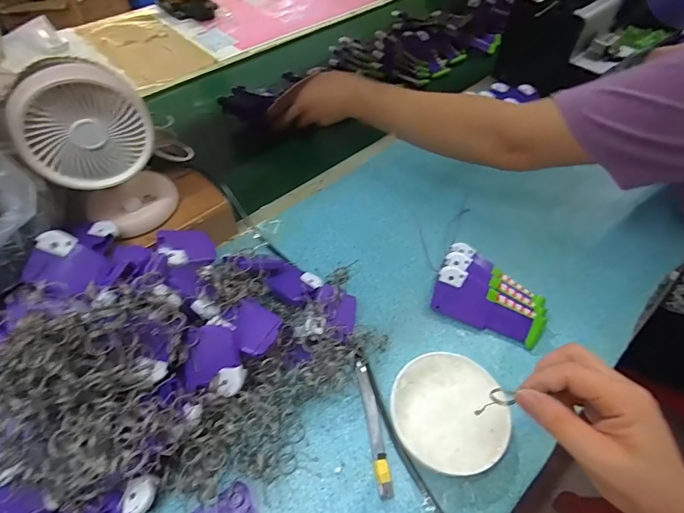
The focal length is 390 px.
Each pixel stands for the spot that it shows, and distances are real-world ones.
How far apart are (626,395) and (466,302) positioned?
0.189m

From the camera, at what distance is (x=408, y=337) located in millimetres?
428

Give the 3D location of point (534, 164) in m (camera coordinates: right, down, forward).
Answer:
(0.239, -0.114, 0.482)

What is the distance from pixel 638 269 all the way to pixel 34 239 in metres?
0.665

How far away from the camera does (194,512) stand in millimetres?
330

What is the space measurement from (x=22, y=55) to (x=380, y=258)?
82.0cm

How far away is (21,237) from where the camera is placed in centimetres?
33.9

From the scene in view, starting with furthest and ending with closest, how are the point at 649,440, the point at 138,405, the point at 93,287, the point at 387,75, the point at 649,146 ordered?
the point at 387,75 → the point at 649,146 → the point at 93,287 → the point at 138,405 → the point at 649,440

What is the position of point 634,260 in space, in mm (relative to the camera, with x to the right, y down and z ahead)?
(370, 5, 490)

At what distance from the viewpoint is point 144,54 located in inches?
32.78

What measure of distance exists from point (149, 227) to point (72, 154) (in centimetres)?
10.6

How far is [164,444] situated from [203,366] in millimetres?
67

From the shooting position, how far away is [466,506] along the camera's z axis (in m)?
0.334

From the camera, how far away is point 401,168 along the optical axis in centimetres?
61.6

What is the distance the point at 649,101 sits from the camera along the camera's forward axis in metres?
0.382

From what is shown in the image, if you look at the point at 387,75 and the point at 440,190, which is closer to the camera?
the point at 440,190

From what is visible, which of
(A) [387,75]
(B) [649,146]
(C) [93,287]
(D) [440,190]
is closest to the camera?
(C) [93,287]

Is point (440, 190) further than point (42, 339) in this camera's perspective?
Yes

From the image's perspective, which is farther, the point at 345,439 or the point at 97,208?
the point at 97,208

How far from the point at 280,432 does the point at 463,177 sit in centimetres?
43.6

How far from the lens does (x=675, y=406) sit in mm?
665

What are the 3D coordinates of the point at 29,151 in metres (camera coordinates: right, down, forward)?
(-0.269, -0.091, 0.334)

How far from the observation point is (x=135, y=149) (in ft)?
1.273
